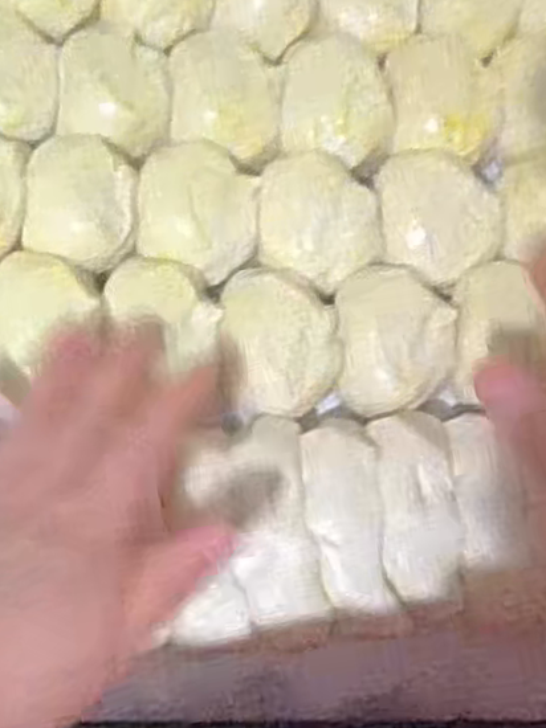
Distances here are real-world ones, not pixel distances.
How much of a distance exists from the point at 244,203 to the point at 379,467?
12.5 centimetres

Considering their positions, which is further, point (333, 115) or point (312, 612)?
point (333, 115)

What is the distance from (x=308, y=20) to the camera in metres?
0.42

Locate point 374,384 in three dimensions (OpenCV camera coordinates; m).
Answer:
(0.040, 0.008, 0.376)

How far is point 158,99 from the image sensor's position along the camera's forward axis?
40.7 cm

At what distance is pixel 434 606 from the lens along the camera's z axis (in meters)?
0.36

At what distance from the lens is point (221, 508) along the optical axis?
0.35 metres

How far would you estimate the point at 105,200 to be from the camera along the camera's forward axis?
385mm

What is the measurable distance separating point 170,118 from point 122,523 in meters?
0.19

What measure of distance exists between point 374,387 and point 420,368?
0.066ft

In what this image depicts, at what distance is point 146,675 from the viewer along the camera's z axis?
362 millimetres

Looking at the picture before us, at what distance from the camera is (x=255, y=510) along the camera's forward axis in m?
0.35

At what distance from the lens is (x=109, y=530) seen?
0.30m

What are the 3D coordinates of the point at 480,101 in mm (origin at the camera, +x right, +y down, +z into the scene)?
(91, -116, 414)

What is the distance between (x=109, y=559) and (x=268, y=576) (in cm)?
7.7

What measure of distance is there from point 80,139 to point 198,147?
5.1 cm

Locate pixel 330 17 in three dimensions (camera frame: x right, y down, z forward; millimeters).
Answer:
(25, -155, 418)

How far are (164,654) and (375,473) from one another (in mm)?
108

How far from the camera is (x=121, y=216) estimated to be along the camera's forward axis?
0.39m
